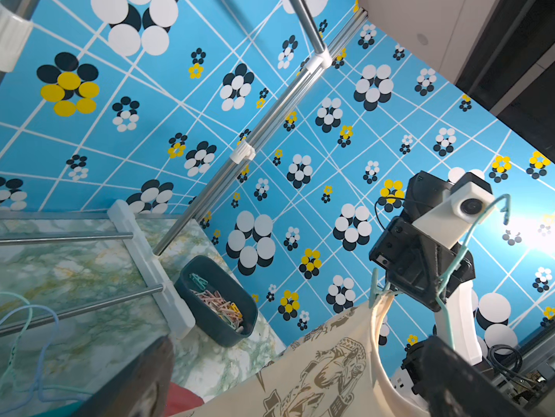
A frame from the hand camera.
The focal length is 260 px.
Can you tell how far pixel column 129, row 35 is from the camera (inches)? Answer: About 19.5 inches.
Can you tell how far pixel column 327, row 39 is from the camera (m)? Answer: About 0.862 metres.
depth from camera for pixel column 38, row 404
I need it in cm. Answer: About 40.0 centimetres.
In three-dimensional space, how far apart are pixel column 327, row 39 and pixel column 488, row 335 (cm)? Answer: About 97.7 centimetres.
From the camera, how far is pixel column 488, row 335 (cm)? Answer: About 69.0 centimetres.
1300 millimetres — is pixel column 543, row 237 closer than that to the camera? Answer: Yes.
